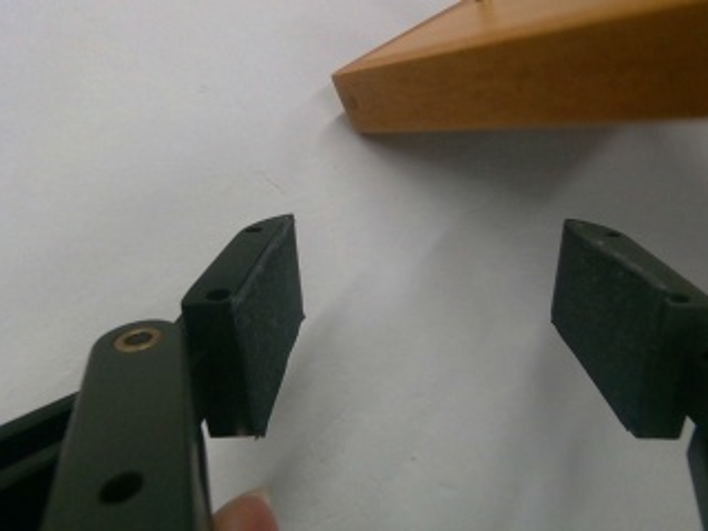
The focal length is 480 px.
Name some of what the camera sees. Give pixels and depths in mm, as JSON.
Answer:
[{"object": "block", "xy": [611, 67], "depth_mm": 80}]

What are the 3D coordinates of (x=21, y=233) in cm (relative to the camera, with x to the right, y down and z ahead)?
(-9.0, -0.9, 13.9)

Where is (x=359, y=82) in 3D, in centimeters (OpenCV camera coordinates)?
(0.2, -5.5, 14.5)

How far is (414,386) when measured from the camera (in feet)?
0.40

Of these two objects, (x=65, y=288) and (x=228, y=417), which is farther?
(x=65, y=288)

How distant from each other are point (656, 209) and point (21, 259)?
0.19 metres

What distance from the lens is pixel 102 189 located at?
0.15 meters

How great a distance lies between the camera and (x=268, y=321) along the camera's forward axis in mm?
88

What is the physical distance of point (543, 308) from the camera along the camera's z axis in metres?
0.13

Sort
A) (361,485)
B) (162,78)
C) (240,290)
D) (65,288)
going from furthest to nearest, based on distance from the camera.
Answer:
(162,78) > (65,288) > (361,485) > (240,290)

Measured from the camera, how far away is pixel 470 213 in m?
0.15

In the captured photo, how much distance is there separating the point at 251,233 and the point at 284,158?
0.216ft

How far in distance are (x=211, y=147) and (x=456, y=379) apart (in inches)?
4.09

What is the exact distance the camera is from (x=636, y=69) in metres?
0.08

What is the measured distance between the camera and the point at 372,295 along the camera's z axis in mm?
133

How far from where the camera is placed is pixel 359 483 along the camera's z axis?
109mm

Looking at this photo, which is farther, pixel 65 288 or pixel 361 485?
pixel 65 288

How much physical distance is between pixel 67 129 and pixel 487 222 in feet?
0.44
